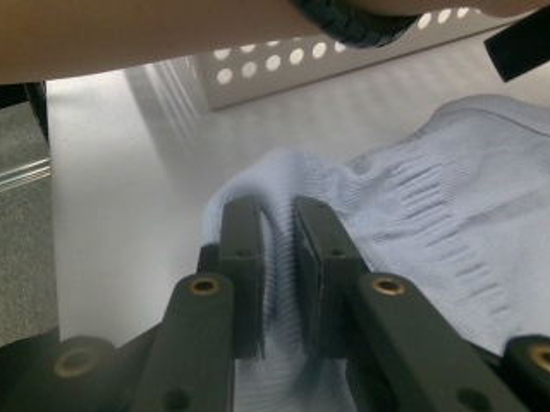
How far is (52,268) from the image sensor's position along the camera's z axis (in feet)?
3.237

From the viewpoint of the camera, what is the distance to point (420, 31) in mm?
246

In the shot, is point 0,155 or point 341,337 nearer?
point 341,337

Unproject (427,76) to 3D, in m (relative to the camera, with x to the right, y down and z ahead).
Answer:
(0.095, -0.082, 0.245)

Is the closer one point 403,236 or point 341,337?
point 341,337

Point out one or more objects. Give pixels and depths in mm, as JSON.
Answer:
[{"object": "hem", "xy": [482, 196], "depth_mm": 164}]

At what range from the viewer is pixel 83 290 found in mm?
156

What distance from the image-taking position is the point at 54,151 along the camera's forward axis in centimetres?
21.2

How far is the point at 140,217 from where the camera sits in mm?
181

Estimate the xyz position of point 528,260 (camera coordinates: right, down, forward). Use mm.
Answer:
(88, 19, 139)

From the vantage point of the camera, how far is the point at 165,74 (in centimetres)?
25.7

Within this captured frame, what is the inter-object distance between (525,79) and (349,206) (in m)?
0.160

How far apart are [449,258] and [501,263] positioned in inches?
0.65

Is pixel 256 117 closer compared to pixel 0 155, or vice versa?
pixel 256 117

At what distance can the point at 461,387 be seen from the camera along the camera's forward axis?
5.0 cm

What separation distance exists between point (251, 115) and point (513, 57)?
0.133 meters

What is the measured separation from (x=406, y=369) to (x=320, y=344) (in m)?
0.030

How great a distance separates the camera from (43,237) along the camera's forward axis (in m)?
1.052
